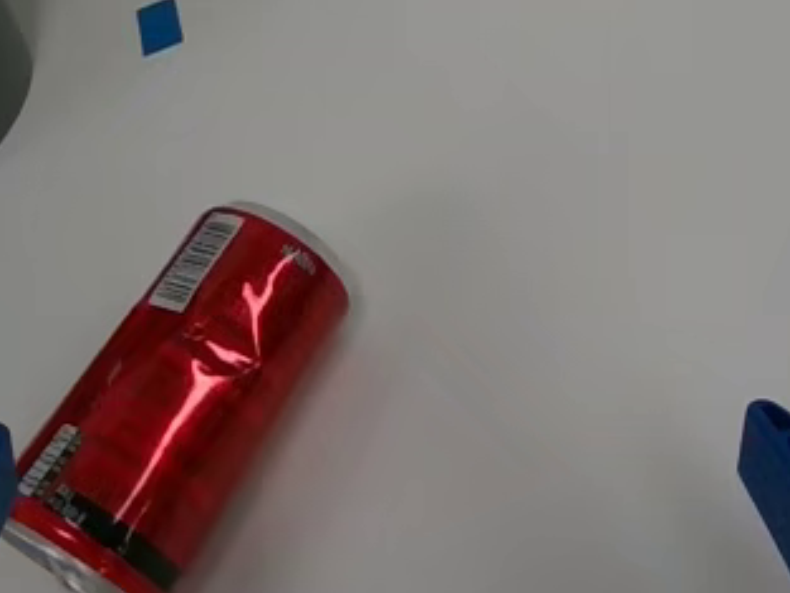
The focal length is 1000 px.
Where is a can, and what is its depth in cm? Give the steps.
Location: (155, 442)
Edges: (98, 355), (257, 453)
Size in pixels = √((257 - 98)² + (453 - 355)²) = 187 px
Real size ≈ 4.9 cm
Distance from the camera = focal length · real size / size in pixels = 1000 · 4.9 / 187 = 26.2 cm
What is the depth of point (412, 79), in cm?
37.8
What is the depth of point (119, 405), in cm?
24.5
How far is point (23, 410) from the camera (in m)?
0.317
